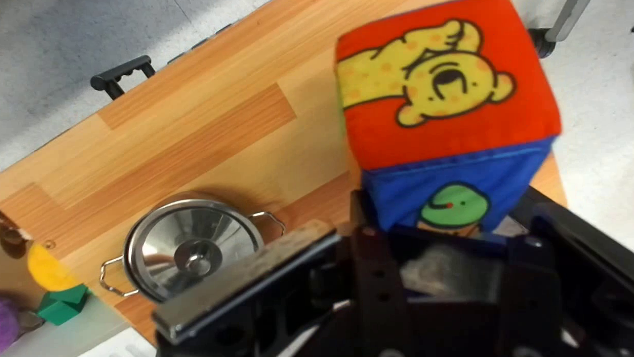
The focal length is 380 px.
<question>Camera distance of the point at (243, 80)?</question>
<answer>~267 millimeters</answer>
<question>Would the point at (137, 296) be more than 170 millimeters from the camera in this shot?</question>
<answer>Yes</answer>
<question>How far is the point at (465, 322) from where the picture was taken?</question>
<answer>~89 millimeters</answer>
